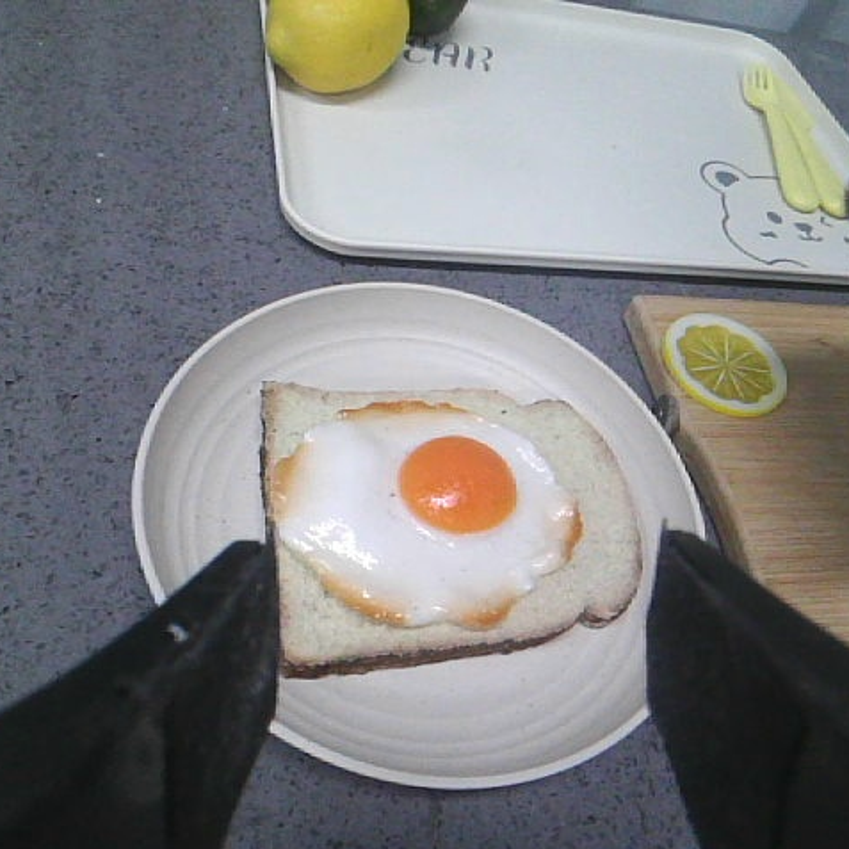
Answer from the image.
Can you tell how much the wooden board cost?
No, a photo can't show its price.
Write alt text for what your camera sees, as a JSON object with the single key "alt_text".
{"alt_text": "A fried egg on a slice of bread on a round plate, between two dark gripper fingers, with a tray and a wooden board nearby."}
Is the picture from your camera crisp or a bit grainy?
A bit grainy and soft.
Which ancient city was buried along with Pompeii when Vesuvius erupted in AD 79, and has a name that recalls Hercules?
Herculaneum.
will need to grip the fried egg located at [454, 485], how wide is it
8.8 centimetres
